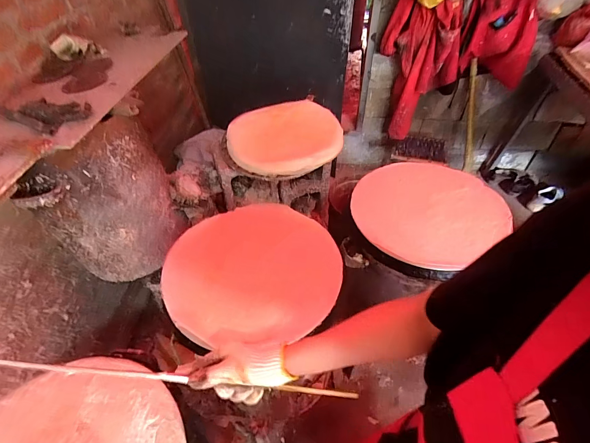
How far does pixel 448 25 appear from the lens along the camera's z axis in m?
1.63

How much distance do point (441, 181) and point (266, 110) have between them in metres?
0.66

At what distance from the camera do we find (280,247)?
759 mm

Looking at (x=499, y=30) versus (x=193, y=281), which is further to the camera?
(x=499, y=30)

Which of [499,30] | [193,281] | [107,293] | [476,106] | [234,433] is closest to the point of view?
[193,281]

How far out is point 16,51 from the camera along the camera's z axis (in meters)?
0.92

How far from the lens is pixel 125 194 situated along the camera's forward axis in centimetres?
88.4

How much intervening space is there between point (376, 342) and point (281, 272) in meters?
0.32

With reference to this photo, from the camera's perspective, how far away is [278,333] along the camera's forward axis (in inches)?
23.22

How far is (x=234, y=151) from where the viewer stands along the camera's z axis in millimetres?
1118

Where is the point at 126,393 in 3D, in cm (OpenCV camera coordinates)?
(-27.9, 28.5, 52.6)

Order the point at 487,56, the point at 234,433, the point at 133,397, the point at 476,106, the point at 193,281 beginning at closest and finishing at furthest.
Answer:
the point at 133,397 → the point at 193,281 → the point at 234,433 → the point at 487,56 → the point at 476,106

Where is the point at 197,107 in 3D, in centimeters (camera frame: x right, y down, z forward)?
(-62.2, -72.4, 202.2)

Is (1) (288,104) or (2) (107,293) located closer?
(1) (288,104)

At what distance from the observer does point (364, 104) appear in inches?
84.05

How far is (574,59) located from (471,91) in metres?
0.50

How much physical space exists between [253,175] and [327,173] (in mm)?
339

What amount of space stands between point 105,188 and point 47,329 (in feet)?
2.11

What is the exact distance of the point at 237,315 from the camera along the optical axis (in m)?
0.63

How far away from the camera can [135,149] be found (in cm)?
87.6

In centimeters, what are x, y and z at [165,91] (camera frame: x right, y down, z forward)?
(-74.6, -75.4, 183.9)

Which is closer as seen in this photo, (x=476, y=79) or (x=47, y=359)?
(x=47, y=359)

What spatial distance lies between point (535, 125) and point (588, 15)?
68.8 cm
